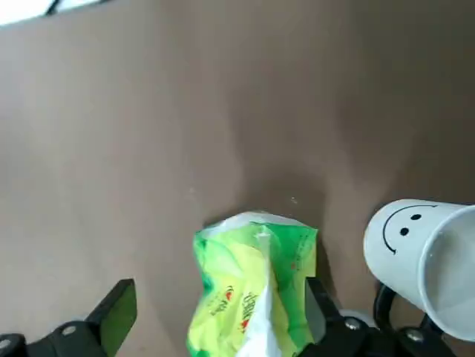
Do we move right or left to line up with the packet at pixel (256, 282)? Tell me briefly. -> Measured against the claw, the packet at pixel (256, 282) lies right.
